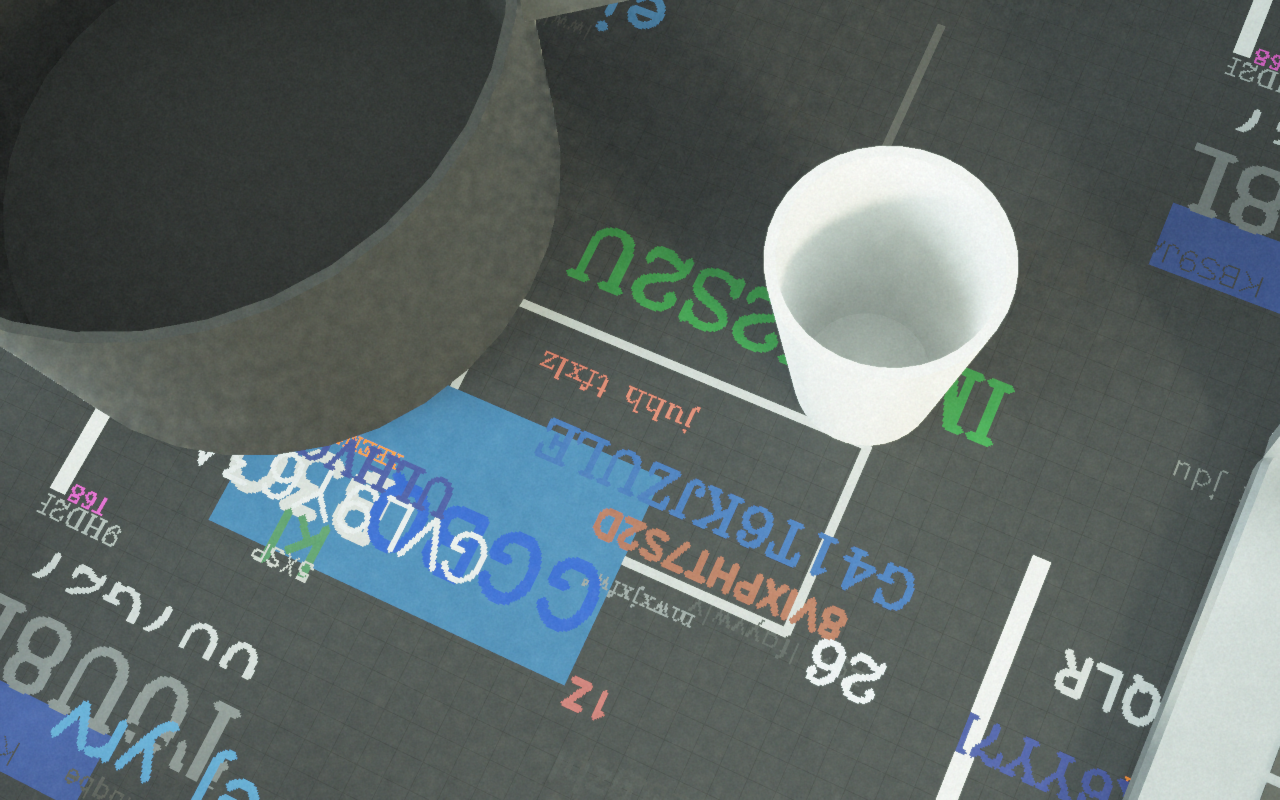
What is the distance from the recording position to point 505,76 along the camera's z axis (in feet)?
1.324

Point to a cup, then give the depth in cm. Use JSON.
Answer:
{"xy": [885, 286], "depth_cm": 47.1}

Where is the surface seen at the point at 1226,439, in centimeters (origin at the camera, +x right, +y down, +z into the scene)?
(18.0, 1.2, 47.2)

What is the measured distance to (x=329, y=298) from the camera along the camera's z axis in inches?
15.53

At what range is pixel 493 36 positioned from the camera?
0.530m

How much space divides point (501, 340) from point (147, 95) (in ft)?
0.511

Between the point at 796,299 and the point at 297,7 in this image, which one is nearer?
the point at 796,299

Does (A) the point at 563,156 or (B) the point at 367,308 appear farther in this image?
(A) the point at 563,156

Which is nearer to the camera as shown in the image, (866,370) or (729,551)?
(866,370)

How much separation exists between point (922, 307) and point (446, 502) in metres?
0.160

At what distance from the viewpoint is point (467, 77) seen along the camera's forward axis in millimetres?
525

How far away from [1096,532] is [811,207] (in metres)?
0.140

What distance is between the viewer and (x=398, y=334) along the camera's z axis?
0.439 m

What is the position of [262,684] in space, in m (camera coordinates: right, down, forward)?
(-0.116, 0.087, 0.471)

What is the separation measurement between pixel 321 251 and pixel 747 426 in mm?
153

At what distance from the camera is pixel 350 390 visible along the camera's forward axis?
45.4 cm

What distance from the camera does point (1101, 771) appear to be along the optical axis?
44.6 centimetres

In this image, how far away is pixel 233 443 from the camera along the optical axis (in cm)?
48.0
